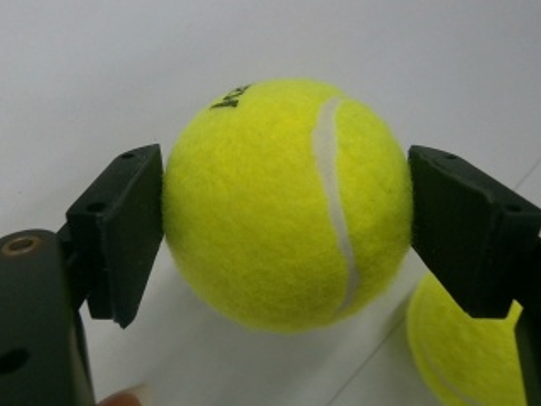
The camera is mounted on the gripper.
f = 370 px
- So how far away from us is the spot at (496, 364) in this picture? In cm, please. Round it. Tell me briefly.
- Looking through the camera, the spot at (496, 364) is about 10 cm away.
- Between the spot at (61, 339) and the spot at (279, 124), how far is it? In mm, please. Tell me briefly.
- Taking depth into account, the spot at (279, 124) and the spot at (61, 339) are 49 mm apart.
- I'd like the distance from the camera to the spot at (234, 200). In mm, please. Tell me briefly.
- The spot at (234, 200) is at a depth of 67 mm.
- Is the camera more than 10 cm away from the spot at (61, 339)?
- Nope.
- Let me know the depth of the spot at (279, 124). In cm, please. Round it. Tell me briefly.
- The spot at (279, 124) lies at roughly 7 cm from the camera.
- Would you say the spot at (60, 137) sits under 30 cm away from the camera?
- Yep.
